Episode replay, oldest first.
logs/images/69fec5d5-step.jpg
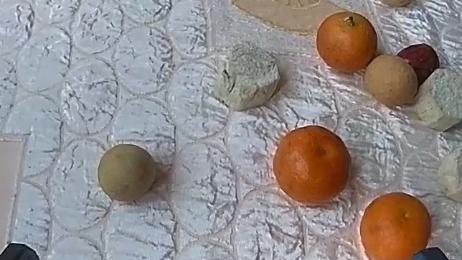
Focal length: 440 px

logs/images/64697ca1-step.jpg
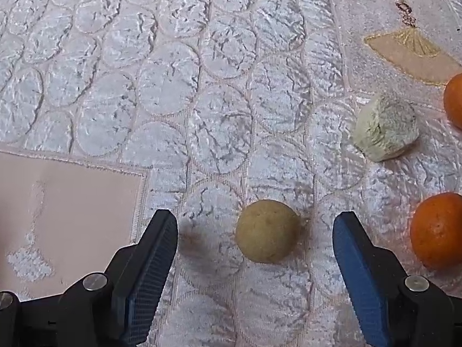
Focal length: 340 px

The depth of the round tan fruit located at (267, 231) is 0.116 m.
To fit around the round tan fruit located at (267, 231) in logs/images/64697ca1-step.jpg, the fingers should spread 0.024 m.
